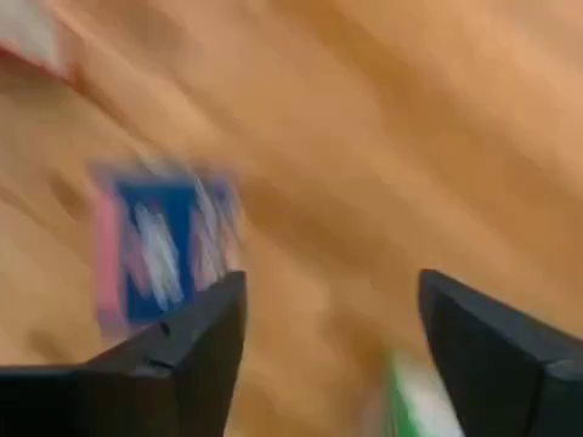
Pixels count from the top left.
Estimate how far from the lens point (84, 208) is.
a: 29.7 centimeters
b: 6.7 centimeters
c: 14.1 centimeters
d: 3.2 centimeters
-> a
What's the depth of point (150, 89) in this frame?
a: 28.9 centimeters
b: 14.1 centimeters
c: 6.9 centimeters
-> a
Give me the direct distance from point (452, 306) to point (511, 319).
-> 1.3 centimeters
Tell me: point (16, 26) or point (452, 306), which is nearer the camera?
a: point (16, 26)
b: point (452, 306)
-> b
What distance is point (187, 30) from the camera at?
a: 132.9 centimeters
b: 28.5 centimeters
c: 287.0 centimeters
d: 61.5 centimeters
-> b
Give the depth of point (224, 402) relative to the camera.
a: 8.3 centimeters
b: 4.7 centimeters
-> a
